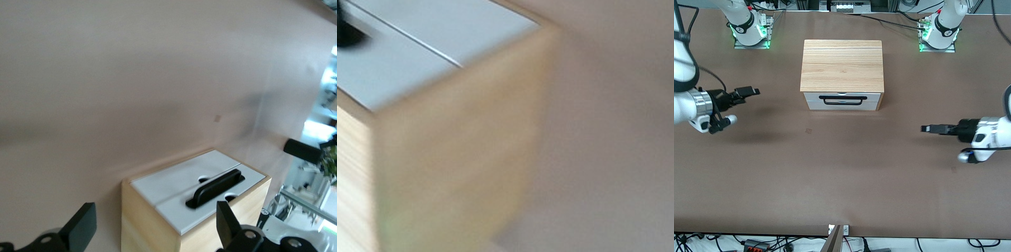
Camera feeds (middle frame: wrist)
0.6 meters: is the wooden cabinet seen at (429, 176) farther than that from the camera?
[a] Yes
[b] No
b
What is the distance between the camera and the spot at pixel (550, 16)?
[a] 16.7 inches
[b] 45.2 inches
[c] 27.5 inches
a
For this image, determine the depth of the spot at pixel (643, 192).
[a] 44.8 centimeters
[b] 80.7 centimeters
a
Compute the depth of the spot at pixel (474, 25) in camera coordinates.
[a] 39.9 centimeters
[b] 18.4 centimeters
a
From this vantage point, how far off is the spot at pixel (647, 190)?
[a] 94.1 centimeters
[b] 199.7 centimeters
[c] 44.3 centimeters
c
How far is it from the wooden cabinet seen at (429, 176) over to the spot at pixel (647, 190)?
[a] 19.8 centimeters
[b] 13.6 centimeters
a
